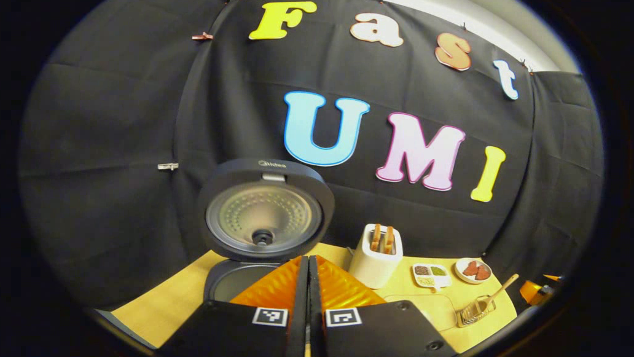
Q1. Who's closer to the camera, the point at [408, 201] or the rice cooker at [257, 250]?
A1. the rice cooker at [257, 250]

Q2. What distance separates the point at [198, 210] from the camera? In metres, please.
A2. 0.267 m

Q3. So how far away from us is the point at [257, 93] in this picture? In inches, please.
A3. 28.2 in

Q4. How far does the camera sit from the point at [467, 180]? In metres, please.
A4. 0.671 m

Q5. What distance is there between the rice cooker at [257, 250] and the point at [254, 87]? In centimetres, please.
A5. 71.0 cm

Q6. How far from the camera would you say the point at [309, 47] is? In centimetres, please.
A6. 64.4 cm

